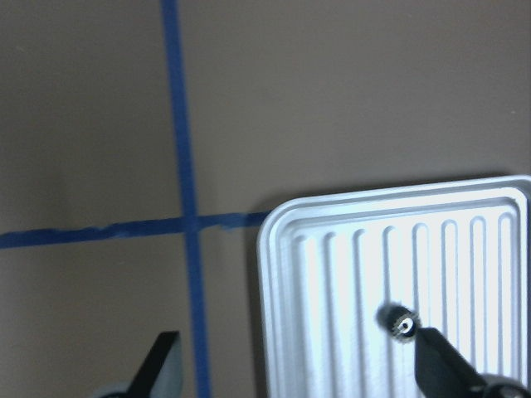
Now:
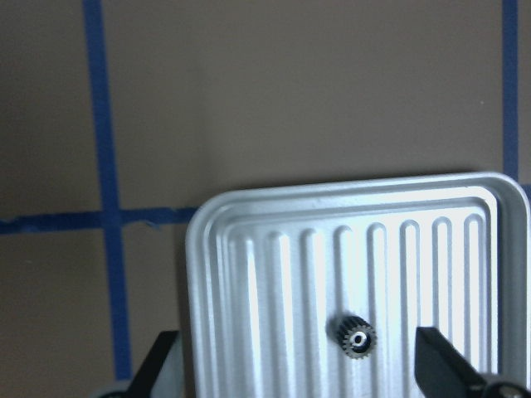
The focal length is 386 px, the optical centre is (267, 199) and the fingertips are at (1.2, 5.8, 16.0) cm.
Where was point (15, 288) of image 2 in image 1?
[109, 287]
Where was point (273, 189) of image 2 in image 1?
[332, 195]
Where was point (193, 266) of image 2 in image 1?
[263, 264]
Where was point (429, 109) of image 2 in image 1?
[465, 120]
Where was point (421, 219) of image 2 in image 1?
[459, 218]
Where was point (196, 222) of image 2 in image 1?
[265, 226]
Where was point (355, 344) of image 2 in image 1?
[402, 330]
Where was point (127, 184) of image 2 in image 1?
[204, 193]
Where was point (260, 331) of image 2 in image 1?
[319, 319]
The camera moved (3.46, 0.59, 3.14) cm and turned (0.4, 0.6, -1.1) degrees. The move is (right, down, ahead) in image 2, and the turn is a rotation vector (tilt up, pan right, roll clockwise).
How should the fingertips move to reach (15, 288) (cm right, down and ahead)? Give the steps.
In image 1: (109, 287)
Lens distortion: small
Corrected for the turn = (109, 287) rotated by (-0.4, -0.6, 1.1) degrees = (102, 287)
Shift in x = 102 − 15 = 87 px
Pixels from centre = 102 − 267 = -165 px
Depth = (focal length × move right − pixels from centre × move ahead) / shift = (386 × 3.46 − (-165) × 3.14) / 87 = (1335.56 − (-518.1)) / 87 = 1853.66 / 87 = 21.3 cm
Right of the camera = (x − centre x) × depth / focal length = (15 − 267) × 21.3 / 386 = -13.9 cm
Down from the camera = (y − centre y) × depth / focal length = (288 − 199) × 21.3 / 386 = 4.9 cm
From the fingertips = (right, down, depth) − fingertips = (-13.9, 4.9, 21.3) − (1.2, 5.8, 16.0) = (-15.1, -0.9, 5.3) cm
Between the fingers? no
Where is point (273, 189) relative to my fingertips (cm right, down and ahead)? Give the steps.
In image 1: (332, 195)
Lens distortion: small
Corrected for the turn = (332, 195) rotated by (-0.4, -0.6, 1.1) degrees = (328, 199)
Shift in x = 328 − 273 = 55 px
Pixels from centre = 328 − 267 = 61 px
Depth = (focal length × move right − pixels from centre × move ahead) / shift = (386 × 3.46 − 61 × 3.14) / 55 = (1335.56 − 191.54) / 55 = 1144.02 / 55 = 20.8 cm
Right of the camera = (x − centre x) × depth / focal length = (273 − 267) × 20.8 / 386 = 0.3 cm
Down from the camera = (y − centre y) × depth / focal length = (189 − 199) × 20.8 / 386 = -0.5 cm
From the fingertips = (right, down, depth) − fingertips = (0.3, -0.5, 20.8) − (1.2, 5.8, 16.0) = (-0.9, -6.3, 4.8) cm
Between the fingers? no
